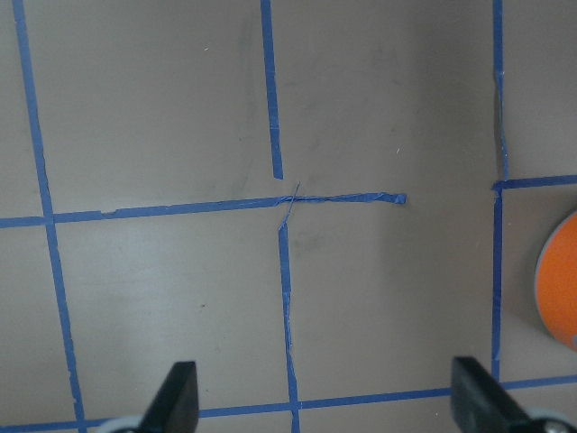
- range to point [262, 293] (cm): 46.0
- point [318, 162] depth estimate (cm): 44.2
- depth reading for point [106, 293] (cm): 45.3
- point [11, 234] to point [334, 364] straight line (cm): 37.6
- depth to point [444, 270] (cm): 46.6
